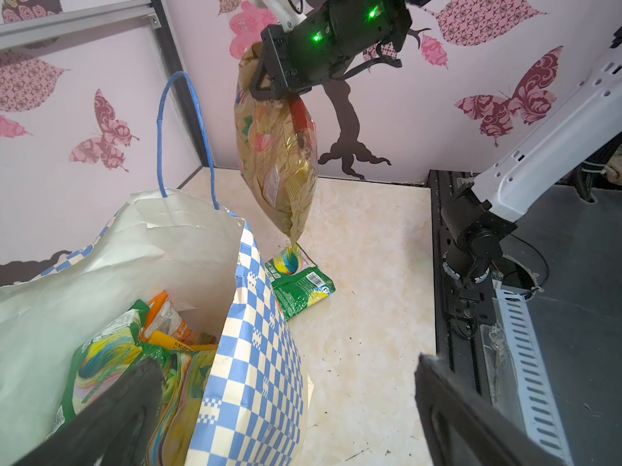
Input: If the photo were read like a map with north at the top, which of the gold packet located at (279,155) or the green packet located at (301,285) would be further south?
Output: the green packet
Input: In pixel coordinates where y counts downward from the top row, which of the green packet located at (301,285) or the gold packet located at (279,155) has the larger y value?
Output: the green packet
